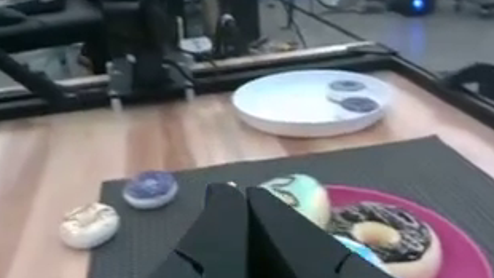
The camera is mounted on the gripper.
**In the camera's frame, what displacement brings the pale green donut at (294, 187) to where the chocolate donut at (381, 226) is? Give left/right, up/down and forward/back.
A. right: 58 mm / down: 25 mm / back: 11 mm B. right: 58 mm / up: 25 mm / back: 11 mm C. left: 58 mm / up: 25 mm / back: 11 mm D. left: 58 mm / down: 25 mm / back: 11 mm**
A

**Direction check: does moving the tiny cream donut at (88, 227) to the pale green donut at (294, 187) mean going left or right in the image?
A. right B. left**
A

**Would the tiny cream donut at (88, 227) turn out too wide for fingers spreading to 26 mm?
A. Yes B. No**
A

